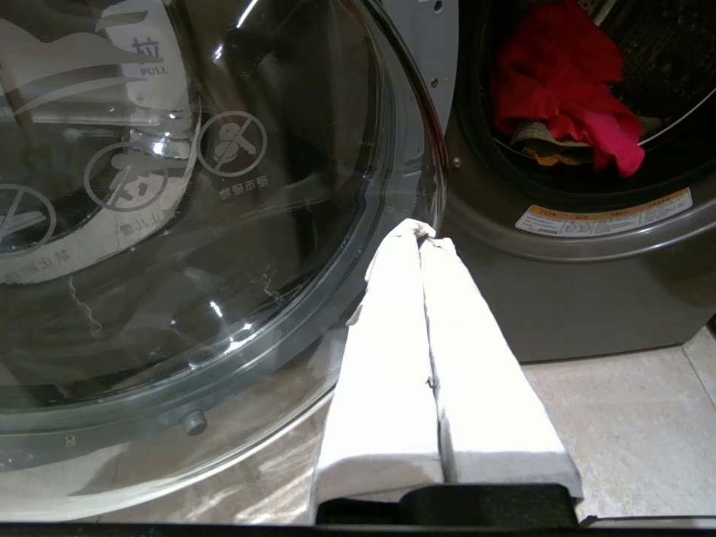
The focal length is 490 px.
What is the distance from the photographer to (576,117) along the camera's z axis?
65.2cm

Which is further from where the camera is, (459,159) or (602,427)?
(602,427)

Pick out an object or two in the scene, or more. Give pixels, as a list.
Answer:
- open door glass [118, 187]

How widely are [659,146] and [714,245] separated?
0.164 meters

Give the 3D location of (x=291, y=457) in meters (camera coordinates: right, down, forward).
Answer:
(-0.110, 0.314, 0.800)

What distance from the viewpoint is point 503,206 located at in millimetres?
633

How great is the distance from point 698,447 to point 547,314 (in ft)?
1.168

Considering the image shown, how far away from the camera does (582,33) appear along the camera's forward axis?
0.699m

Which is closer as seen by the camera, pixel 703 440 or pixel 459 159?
pixel 459 159

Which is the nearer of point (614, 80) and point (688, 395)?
point (614, 80)

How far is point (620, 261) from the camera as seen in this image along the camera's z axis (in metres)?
0.684

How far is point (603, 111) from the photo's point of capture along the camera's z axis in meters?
0.654

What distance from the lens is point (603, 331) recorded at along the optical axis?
2.721ft

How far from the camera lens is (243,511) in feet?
2.463

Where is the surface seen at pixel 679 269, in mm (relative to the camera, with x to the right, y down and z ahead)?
(485, 2, 712)

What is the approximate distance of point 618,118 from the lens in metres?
0.664

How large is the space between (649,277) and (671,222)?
0.315ft

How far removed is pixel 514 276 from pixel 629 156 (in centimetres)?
21.7
